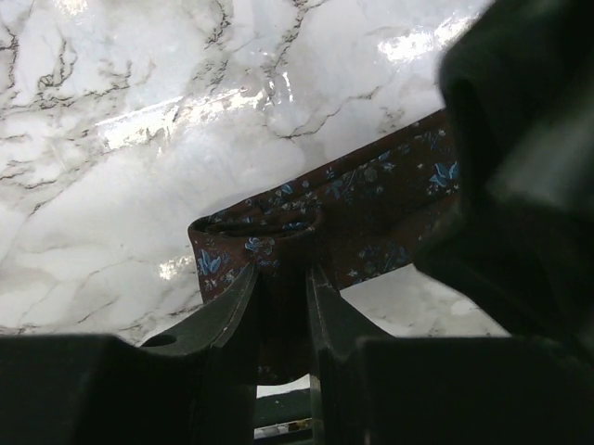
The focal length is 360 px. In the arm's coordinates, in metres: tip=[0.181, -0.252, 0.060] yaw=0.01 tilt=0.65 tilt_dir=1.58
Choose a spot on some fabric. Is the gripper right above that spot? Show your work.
Fabric: pixel (354, 217)
Going straight down, the gripper lands at: (283, 272)
Error right in the image ≈ 0.034 m
Error up in the image ≈ 0.016 m
Image right, in the arm's axes = (cos(yaw), sin(yaw)) = (cos(0.01), sin(0.01)) = (1.000, 0.010)
Image up, in the arm's axes = (-sin(yaw), cos(yaw)) = (-0.010, 1.000)
Move = error right × image right + error up × image up = 0.034 × (1.000, 0.010) + 0.016 × (-0.010, 1.000) = (0.034, 0.016) m
Target = tip + move = (0.181, -0.252) + (0.034, 0.016) = (0.215, -0.236) m
Distance to move = √(0.034² + 0.016²) = 0.038 m
Lined up (within 0.02 m)? 0.038 ≥ 0.02, so no
